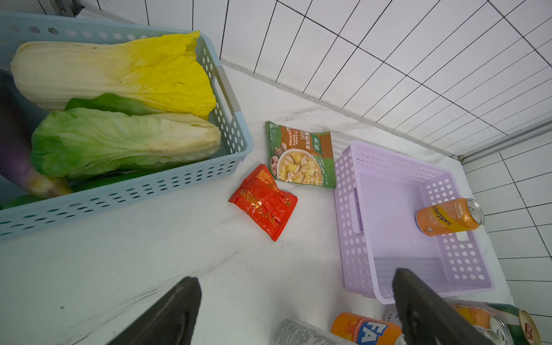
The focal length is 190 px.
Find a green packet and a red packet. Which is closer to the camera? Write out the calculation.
Green packet: at (300, 150), depth ≈ 39.7 cm
Red packet: at (269, 204), depth ≈ 31.8 cm
Comparison: 31.8 < 39.7
Answer: red packet
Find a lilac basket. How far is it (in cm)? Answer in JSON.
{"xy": [388, 185], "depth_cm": 48.9}
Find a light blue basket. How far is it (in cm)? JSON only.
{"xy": [89, 32], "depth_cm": 24.4}
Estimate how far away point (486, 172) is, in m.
0.67
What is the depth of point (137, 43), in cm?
24.6
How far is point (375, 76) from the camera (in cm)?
46.7
